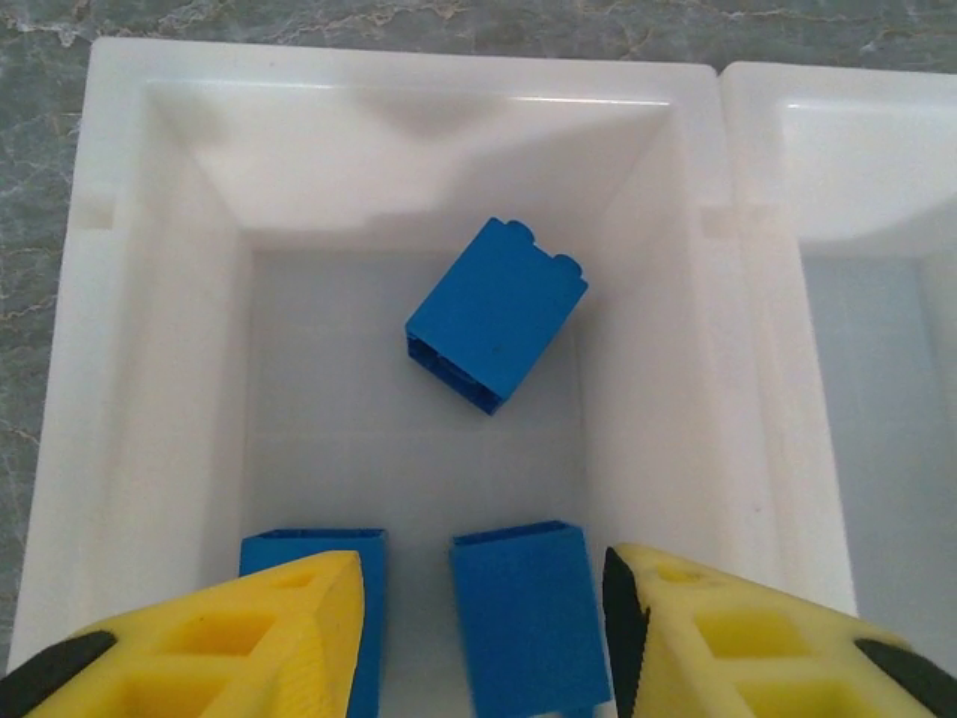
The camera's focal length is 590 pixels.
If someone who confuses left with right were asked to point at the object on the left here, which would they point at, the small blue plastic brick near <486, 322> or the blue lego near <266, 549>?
the small blue plastic brick

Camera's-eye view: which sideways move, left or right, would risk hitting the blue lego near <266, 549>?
left

